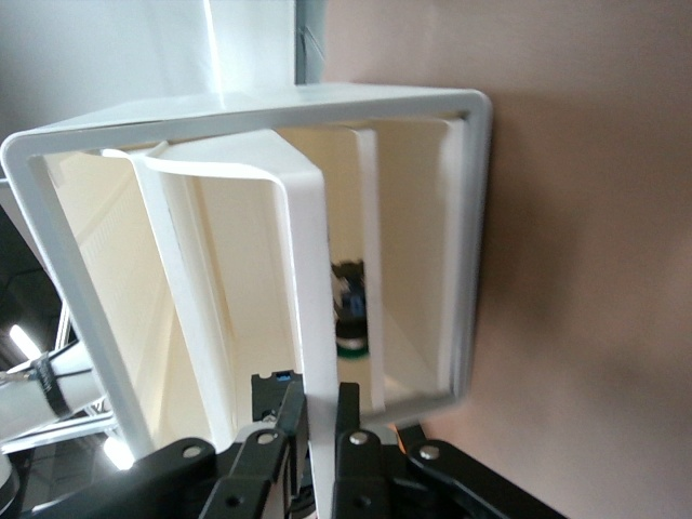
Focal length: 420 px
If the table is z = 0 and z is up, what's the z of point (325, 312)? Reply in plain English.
Its height is 16.3 cm.
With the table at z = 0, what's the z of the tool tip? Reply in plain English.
The drop is 16.7 cm.
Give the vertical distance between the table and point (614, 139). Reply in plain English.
Its height is 0.0 cm.
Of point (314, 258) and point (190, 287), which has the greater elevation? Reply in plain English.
Point (190, 287) is higher.
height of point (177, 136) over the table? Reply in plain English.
It's 21.0 cm up.
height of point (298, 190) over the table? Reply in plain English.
It's 16.6 cm up.
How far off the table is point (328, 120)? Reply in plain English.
Its height is 12.2 cm.
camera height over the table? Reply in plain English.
The camera is at 18.9 cm.
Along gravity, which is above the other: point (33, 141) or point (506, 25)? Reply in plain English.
Point (33, 141) is higher.
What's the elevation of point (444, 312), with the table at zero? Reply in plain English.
Its height is 2.3 cm.
